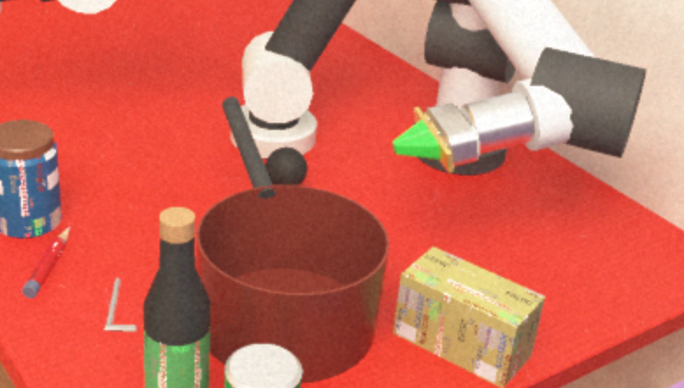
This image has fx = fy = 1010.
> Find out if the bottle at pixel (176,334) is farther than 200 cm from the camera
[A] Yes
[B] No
B
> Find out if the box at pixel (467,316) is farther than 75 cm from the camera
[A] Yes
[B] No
A
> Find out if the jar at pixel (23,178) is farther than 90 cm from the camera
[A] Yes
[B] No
A
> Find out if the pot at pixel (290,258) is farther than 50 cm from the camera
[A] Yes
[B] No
A
